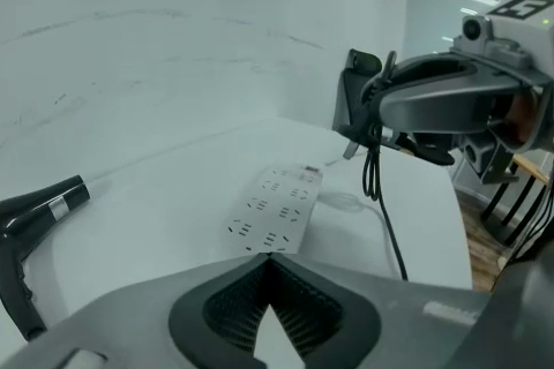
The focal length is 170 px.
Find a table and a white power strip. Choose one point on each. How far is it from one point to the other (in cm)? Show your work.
Table: pixel (171, 220), depth ~ 21.4 cm
White power strip: pixel (277, 209), depth ~ 20.9 cm
Gap across the image ~ 14.6 cm
Depth gap = 21.4 - 20.9 = 0.5 cm
Total distance = sqrt(gap across the image**2 + depth gap**2) = sqrt(14.6**2 + 0.5**2) = 14.6 cm
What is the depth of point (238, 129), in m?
0.519
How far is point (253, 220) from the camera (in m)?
0.193
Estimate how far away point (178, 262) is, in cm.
16.5
